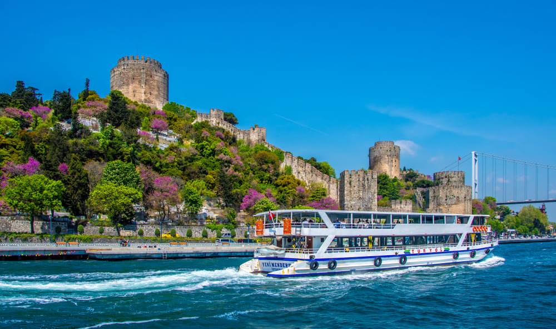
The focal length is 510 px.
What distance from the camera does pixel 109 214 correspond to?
44.6 m

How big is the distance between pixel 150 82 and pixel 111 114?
610 inches

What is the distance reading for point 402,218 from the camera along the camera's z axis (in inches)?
1336

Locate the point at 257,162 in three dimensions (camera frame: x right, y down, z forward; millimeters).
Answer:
(-2794, -306, 69562)

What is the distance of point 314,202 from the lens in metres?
61.6

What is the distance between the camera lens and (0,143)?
52.9 m

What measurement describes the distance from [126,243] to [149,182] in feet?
40.6

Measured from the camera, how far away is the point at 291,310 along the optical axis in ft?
66.5

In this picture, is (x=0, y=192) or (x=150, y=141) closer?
(x=0, y=192)

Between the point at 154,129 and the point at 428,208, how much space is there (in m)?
39.7

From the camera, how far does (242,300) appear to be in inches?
844

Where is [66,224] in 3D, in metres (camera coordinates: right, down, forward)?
(-18.62, 5.28, 44.47)

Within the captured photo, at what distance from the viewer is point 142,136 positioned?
211ft

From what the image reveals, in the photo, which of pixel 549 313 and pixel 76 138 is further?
pixel 76 138

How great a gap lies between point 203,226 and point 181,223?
2190 mm

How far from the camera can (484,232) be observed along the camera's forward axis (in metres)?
38.5

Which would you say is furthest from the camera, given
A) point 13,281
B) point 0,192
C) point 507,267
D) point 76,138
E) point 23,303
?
point 76,138

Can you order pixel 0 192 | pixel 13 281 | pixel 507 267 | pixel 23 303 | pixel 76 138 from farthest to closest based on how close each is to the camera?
pixel 76 138, pixel 0 192, pixel 507 267, pixel 13 281, pixel 23 303

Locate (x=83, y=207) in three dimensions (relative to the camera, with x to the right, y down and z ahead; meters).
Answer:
(-18.62, 4.09, 48.28)

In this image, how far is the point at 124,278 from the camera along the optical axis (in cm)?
2614

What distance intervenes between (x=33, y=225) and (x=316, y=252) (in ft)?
86.3

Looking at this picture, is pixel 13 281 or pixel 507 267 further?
pixel 507 267

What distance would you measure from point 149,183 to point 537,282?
3664 centimetres
